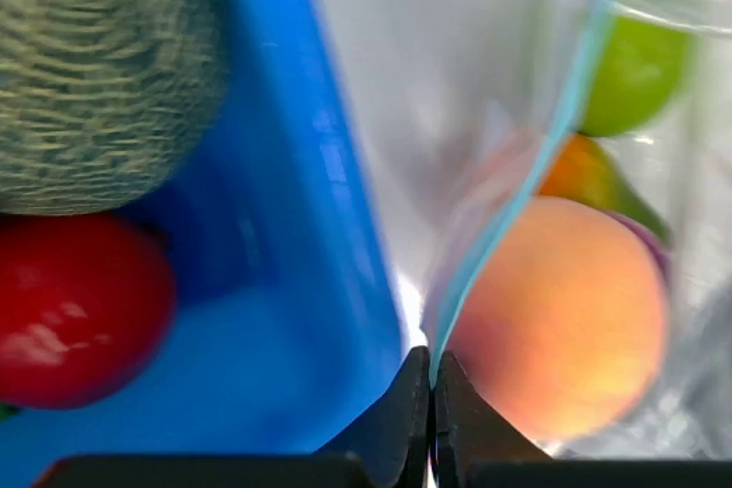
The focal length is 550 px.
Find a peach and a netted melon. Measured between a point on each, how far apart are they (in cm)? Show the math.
Peach: pixel (560, 315), depth ≈ 14.4 cm
Netted melon: pixel (92, 77), depth ≈ 13.4 cm
Difference in the image plane ≈ 13.3 cm
Depth difference = 14.4 - 13.4 = 1.0 cm
Total distance = √(difference in the image plane² + depth difference²) = √(13.3² + 1.0²) = 13.3 cm
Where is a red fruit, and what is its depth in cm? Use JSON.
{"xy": [71, 308], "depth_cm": 18.0}
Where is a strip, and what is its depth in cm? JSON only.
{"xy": [430, 372], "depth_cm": 12.5}
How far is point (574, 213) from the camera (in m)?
0.16
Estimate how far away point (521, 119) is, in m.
0.29
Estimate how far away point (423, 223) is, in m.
0.29
